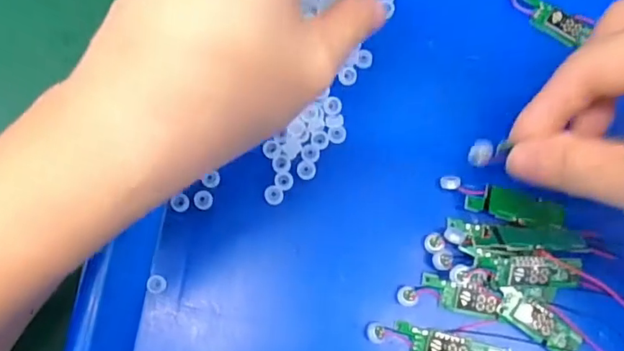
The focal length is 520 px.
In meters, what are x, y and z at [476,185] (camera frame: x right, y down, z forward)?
(0.068, 0.004, 0.223)

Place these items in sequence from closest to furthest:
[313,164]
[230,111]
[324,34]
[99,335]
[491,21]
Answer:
1. [230,111]
2. [324,34]
3. [99,335]
4. [313,164]
5. [491,21]

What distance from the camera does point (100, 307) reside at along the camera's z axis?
0.632 feet

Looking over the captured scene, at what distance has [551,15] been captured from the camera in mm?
244

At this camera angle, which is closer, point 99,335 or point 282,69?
point 282,69

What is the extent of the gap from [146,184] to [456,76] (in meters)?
0.157

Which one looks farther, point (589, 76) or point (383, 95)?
point (383, 95)

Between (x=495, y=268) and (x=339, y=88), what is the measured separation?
9.9 centimetres

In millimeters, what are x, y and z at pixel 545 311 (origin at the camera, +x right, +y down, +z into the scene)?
(90, 53, 210)

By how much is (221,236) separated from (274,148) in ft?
0.144

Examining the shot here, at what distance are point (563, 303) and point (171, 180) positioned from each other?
16.4 cm

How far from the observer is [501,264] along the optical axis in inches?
8.17

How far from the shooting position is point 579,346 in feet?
0.692

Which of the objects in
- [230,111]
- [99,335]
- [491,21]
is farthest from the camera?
[491,21]

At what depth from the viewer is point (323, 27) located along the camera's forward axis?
17.2 cm

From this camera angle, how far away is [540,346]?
0.212 metres

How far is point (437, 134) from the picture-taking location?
0.231 m

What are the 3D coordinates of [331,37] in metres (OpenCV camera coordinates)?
(0.006, -0.045, 0.174)

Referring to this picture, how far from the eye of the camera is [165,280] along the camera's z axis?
215 millimetres

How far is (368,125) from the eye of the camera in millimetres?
232

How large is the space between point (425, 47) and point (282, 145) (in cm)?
8.2

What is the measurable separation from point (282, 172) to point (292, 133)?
18mm

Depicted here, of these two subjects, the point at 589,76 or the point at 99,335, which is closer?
the point at 589,76
